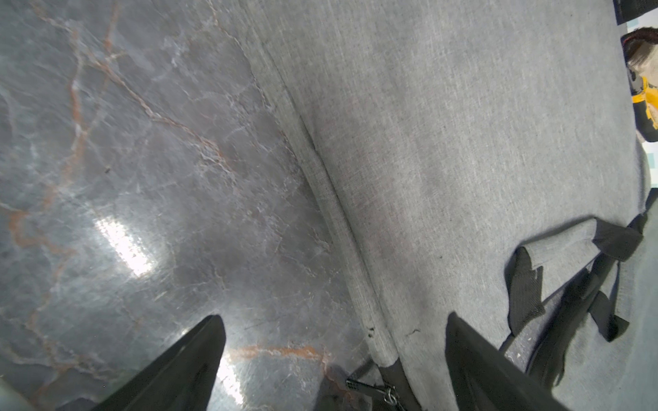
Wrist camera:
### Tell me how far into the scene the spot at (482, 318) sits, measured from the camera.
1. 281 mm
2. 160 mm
2

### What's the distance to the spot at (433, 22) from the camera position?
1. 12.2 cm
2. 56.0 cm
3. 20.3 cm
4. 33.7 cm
1

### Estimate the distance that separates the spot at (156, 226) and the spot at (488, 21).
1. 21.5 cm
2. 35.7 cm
1

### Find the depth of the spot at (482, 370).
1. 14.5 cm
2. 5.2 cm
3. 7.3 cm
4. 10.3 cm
3

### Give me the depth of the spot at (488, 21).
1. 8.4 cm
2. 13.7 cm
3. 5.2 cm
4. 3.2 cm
2

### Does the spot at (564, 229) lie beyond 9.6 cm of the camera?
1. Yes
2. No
1

